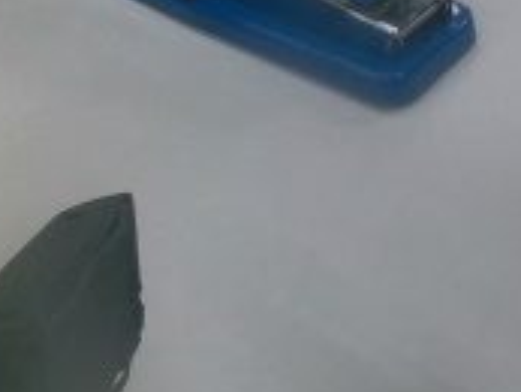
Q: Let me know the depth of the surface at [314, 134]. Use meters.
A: Estimated at 0.191 m.
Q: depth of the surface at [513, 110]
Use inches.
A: Looks like 7.3 in.
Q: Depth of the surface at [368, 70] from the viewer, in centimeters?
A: It's roughly 18.8 cm from the lens.
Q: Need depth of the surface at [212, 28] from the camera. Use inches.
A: It's roughly 8.8 in from the lens.
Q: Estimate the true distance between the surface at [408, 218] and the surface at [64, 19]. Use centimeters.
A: They're about 15.5 cm apart.
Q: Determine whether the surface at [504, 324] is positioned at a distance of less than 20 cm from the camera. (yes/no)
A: Yes.
